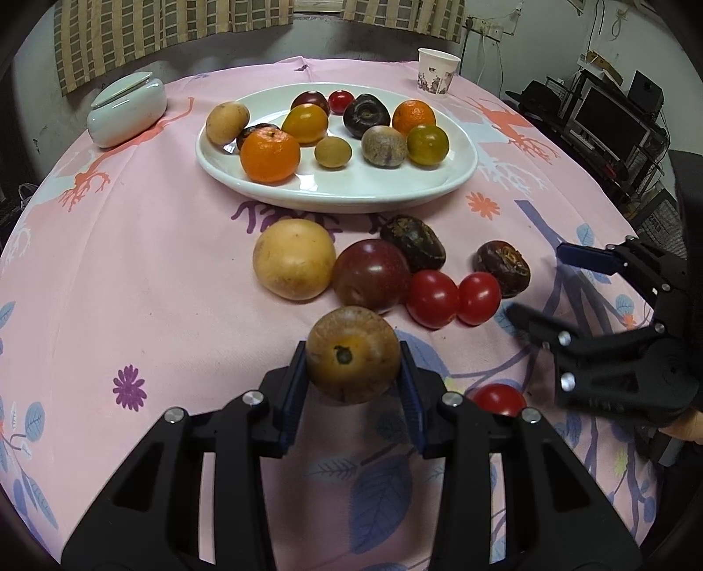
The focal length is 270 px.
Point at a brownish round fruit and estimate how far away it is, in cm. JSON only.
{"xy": [352, 348], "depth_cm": 10.1}
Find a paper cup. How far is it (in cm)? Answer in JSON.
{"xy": [438, 66], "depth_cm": 31.9}
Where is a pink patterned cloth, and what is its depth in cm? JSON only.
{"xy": [135, 306], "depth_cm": 12.9}
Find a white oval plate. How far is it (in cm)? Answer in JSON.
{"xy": [362, 187], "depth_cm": 19.6}
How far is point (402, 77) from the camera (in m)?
0.411
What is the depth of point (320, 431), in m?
0.110
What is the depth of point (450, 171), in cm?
21.4
